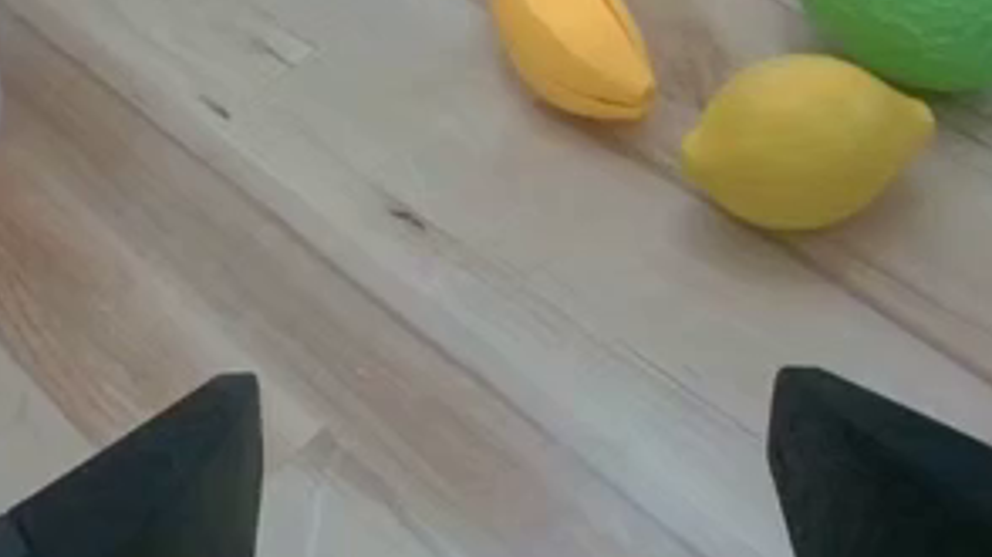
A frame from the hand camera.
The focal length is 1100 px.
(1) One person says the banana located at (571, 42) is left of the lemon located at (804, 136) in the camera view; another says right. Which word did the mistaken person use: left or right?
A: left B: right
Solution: B: right
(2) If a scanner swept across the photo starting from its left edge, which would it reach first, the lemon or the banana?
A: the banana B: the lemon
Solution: A: the banana
